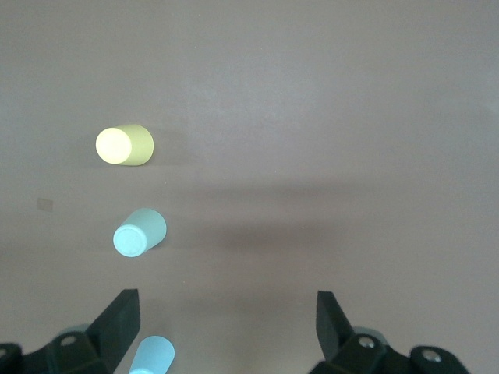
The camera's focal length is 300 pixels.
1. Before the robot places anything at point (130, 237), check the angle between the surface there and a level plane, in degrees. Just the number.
2
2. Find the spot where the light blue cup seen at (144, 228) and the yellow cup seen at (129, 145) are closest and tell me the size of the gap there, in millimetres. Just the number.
80
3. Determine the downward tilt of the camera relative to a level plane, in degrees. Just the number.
81
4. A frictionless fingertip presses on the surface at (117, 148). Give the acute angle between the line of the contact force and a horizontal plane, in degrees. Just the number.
87
